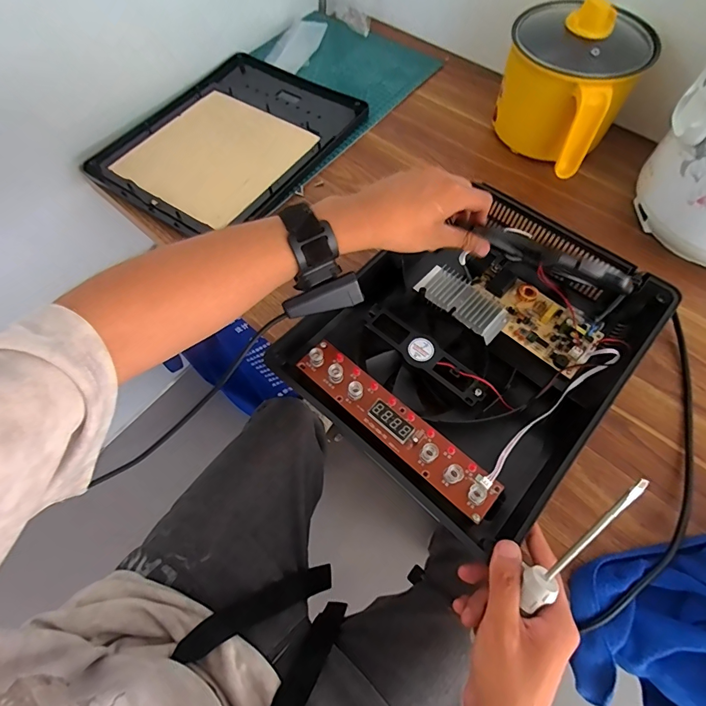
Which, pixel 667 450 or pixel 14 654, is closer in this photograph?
pixel 14 654

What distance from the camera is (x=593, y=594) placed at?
1.072 ft

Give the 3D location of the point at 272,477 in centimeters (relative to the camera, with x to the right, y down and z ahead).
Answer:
(-11.7, 18.0, 58.1)

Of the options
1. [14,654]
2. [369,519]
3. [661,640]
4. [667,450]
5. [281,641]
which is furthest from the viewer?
[369,519]

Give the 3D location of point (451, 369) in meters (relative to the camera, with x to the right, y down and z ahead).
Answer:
(0.096, 0.016, 0.388)

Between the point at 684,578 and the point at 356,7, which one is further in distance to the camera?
the point at 356,7

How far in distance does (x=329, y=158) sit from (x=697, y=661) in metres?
0.667

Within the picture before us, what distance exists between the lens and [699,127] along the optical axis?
1.335 feet

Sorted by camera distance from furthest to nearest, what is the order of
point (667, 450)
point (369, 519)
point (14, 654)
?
point (369, 519), point (667, 450), point (14, 654)

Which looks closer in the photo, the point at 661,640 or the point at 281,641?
the point at 661,640

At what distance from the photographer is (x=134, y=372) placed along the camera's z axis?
0.297 m

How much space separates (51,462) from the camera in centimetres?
24.5

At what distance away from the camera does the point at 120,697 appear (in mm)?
271

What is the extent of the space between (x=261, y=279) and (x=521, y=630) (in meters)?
0.310

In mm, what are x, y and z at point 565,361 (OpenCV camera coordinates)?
(216, 9, 408)

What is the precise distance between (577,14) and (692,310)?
1.237 ft

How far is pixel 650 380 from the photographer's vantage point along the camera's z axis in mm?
423

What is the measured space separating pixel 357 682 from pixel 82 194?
0.827 meters

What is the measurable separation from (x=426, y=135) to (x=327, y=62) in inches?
10.08

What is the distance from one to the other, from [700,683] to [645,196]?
0.497 meters

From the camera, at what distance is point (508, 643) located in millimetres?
266

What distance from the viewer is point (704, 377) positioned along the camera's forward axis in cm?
42.5

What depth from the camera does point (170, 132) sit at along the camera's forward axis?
62.8 cm
